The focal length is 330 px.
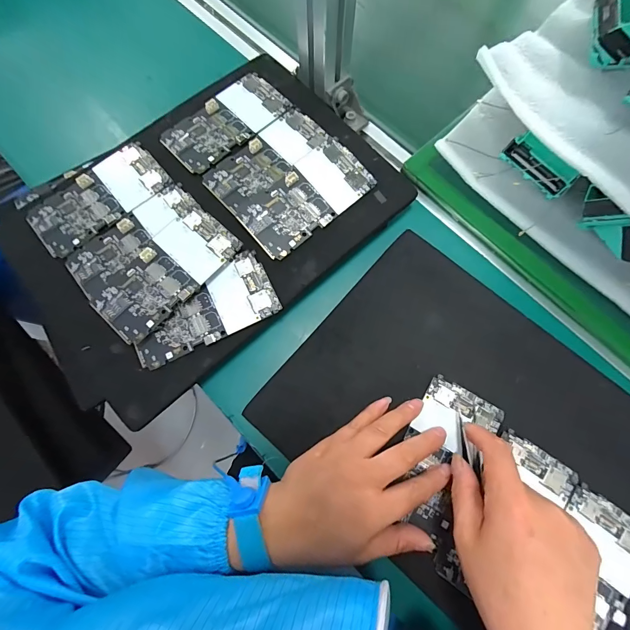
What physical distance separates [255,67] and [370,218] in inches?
8.89

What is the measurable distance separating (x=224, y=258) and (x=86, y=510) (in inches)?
9.33

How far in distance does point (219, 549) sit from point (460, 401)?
22.9 centimetres

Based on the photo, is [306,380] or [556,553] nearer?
[556,553]

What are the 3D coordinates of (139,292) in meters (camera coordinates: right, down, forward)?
(-0.157, -0.020, 0.296)

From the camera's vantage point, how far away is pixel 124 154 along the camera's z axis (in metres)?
0.34

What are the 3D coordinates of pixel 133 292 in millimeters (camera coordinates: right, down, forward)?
(-163, -20, 297)

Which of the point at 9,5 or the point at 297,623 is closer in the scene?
the point at 297,623

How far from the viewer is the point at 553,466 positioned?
0.28 m

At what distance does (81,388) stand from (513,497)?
35.5cm

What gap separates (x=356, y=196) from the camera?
1.078ft

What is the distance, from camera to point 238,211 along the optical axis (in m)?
0.32

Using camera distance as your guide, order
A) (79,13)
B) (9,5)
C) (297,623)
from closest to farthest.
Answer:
(297,623) < (9,5) < (79,13)

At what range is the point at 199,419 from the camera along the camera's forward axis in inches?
39.84

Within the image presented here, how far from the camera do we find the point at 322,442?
0.28 m

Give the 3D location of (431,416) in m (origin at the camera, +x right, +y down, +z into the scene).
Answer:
(0.103, 0.090, 0.293)

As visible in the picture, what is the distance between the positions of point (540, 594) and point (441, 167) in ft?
1.17

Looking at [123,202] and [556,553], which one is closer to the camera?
[556,553]

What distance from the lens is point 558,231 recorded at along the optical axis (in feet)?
1.07

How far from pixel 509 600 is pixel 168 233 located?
366 mm

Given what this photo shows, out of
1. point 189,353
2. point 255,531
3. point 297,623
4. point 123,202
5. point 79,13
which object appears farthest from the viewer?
point 79,13

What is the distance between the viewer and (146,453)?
3.152 feet

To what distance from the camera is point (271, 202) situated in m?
0.32
